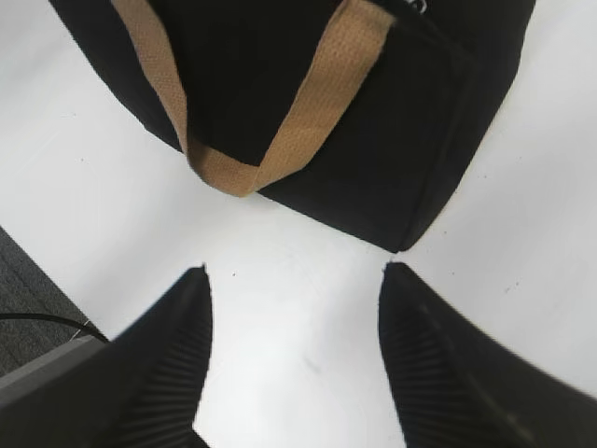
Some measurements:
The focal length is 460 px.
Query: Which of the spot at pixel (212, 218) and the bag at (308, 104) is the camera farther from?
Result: the spot at pixel (212, 218)
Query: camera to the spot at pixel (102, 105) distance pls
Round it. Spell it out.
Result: forty-one centimetres
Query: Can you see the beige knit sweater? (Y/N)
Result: N
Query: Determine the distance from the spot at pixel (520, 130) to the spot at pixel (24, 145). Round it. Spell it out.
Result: forty-one centimetres
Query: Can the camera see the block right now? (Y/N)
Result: N
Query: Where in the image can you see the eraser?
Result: eraser not visible
